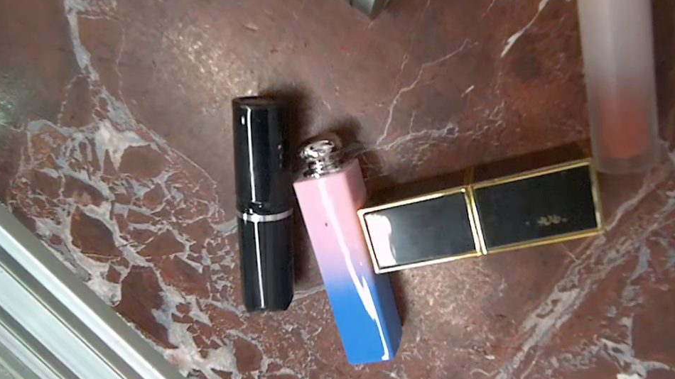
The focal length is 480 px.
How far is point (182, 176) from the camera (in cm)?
19.6
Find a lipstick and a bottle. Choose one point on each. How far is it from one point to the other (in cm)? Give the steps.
Lipstick: at (257, 112), depth ≈ 16.3 cm
Bottle: at (328, 186), depth ≈ 16.3 cm
Gap in the image plane ≈ 3.3 cm
Depth gap = 16.3 − 16.3 = 0.0 cm
Distance = √(gap in the image plane² + depth gap²) = √(3.3² + 0.0²) = 3.3 cm
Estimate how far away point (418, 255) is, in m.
0.161
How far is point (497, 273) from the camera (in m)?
0.181
